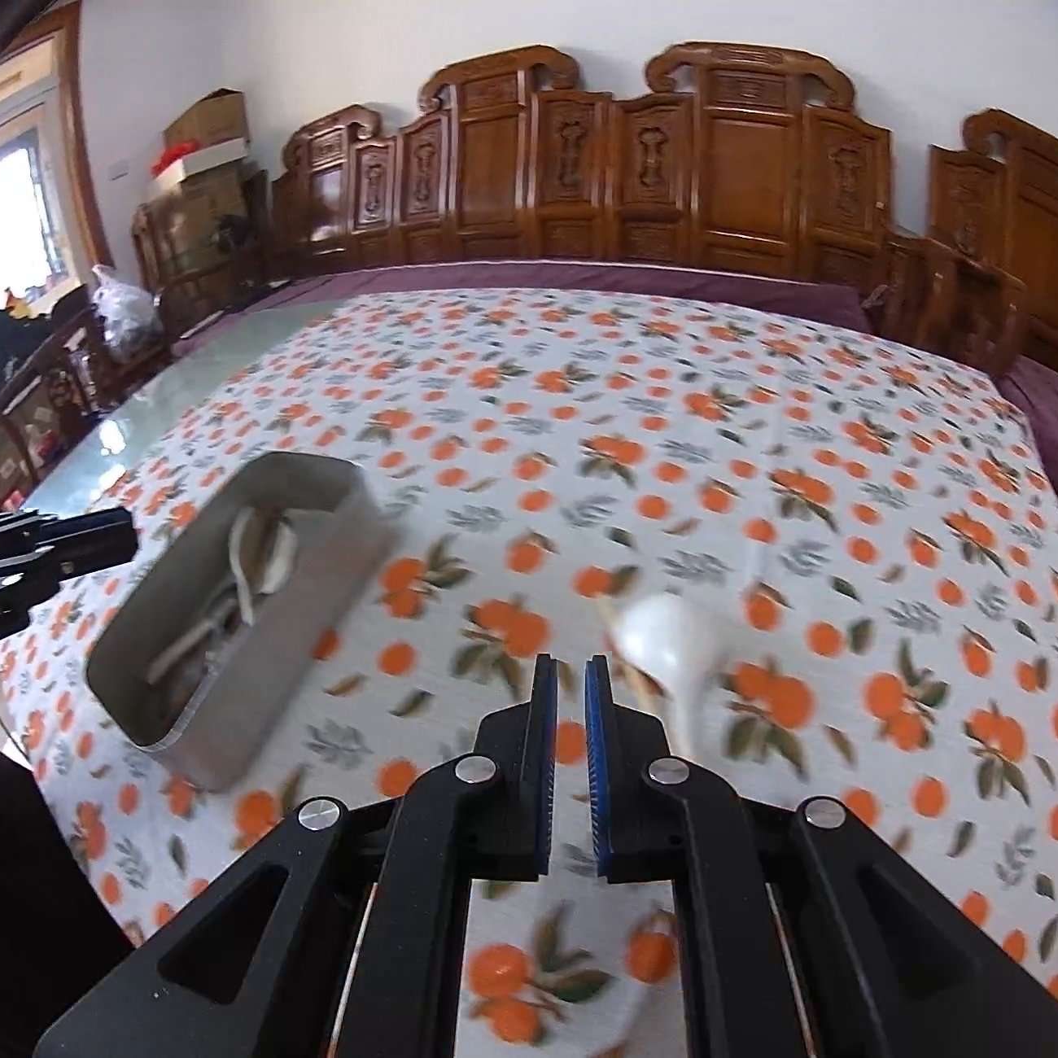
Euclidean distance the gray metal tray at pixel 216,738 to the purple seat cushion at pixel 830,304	117.4 cm
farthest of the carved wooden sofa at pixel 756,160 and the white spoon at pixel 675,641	the carved wooden sofa
